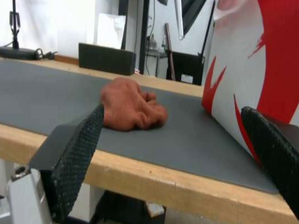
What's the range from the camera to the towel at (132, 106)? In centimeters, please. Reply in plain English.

The depth of the towel at (132, 106) is 29.4 cm.

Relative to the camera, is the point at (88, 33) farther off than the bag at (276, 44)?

Yes

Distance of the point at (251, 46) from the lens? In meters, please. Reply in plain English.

The estimated depth of the point at (251, 46) from the camera is 0.252 m.

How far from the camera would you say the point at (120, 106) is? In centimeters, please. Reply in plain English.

From the lens, the point at (120, 106) is about 28.8 cm away.

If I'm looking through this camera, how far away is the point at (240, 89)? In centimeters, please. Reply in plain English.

Relative to the camera, the point at (240, 89) sits at a depth of 27.3 cm.

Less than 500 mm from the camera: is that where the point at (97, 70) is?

No

